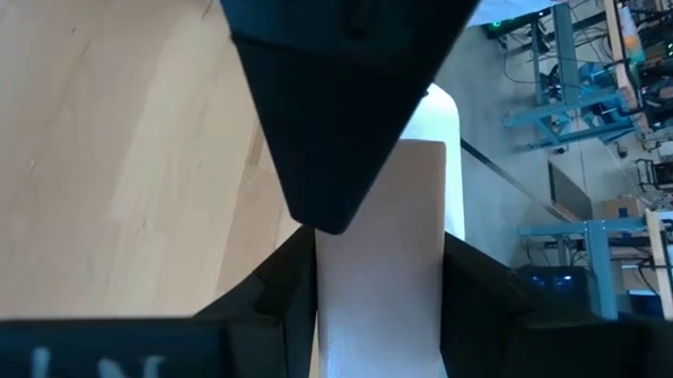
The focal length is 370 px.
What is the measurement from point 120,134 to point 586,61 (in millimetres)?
3489

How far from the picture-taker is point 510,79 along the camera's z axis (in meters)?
3.342

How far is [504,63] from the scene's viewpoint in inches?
130.64

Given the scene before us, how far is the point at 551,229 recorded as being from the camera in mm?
2858

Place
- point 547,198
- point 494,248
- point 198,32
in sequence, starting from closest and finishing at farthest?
1. point 198,32
2. point 494,248
3. point 547,198

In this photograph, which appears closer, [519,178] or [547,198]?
[519,178]

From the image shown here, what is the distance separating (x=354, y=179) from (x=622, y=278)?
11.189 feet

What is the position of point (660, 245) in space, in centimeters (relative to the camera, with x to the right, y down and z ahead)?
(202.6, 35.4, 232.2)

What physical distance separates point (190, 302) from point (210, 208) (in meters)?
0.076

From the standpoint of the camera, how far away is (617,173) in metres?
3.989

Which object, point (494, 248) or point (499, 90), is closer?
point (494, 248)

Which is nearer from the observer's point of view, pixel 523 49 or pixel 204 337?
pixel 204 337

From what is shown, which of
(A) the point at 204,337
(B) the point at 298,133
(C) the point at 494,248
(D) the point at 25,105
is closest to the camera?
(A) the point at 204,337

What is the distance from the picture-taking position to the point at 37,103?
0.229 m

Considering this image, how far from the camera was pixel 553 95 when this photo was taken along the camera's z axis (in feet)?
9.973

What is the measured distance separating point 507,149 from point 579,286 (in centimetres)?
117.1

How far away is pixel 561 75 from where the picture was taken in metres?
2.764

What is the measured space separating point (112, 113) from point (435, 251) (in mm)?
265

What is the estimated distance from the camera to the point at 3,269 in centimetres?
20.4

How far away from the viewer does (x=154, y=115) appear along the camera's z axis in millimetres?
281

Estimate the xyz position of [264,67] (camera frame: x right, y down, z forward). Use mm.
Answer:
(-11, -19, 55)

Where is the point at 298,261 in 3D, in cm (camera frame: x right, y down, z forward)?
(-0.9, 1.6, 8.1)

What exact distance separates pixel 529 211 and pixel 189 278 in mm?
3315
